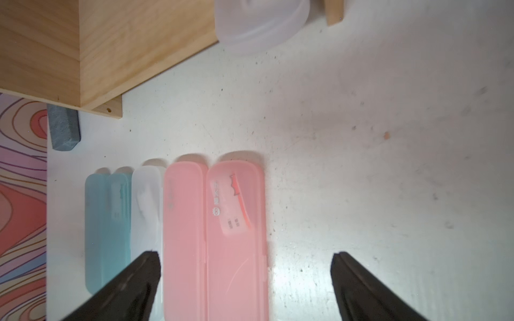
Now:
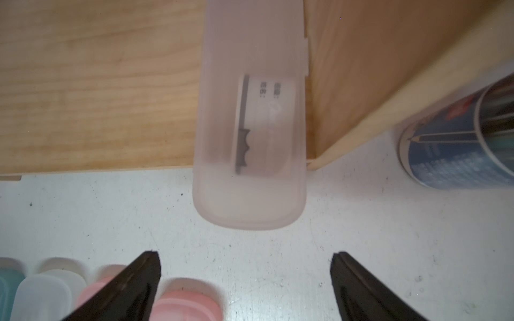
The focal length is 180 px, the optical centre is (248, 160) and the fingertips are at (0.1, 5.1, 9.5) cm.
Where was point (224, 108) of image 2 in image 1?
out of view
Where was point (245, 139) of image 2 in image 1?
out of view
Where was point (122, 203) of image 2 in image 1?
[182, 111]
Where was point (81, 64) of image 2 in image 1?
out of view
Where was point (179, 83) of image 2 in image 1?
out of view
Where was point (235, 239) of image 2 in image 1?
[269, 110]
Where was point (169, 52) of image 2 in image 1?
out of view
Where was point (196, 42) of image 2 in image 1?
out of view
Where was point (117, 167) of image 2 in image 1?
[169, 54]
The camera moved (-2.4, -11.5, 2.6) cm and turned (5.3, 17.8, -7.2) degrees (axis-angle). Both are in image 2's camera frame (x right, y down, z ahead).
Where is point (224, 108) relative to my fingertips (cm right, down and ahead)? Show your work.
Same point in image 1: out of view, so can't triangulate
Depth by eye ≈ 12.8 cm
Right of the camera ≈ -1.7 cm
Down from the camera ≈ -3.4 cm
From the fingertips = (right, down, depth) - fingertips = (-1.7, -3.4, 12.8) - (0.1, 5.1, 9.5) = (-1.8, -8.5, 3.3) cm
If I closed now, would that point be between the fingertips? no
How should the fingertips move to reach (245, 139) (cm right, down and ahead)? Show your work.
Same point in image 1: out of view, so can't triangulate
Depth by eye ≈ 12.1 cm
Right of the camera = (x - centre x) × depth / focal length = (245 - 248) × 12.1 / 180 = -0.2 cm
Down from the camera = (y - centre y) × depth / focal length = (139 - 160) × 12.1 / 180 = -1.4 cm
From the fingertips = (right, down, depth) - fingertips = (-0.2, -1.4, 12.1) - (0.1, 5.1, 9.5) = (-0.3, -6.5, 2.6) cm
If I closed now, would that point be between the fingertips? no
